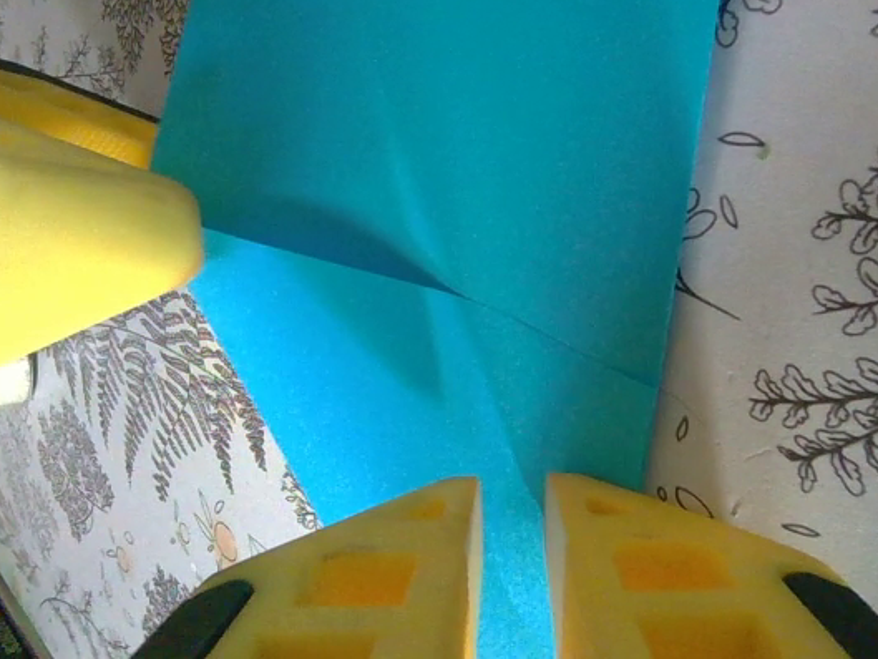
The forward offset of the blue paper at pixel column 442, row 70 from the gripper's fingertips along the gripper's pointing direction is 2.8 centimetres.
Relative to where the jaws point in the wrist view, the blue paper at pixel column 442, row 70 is 5.7 centimetres up.
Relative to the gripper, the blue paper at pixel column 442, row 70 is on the left.
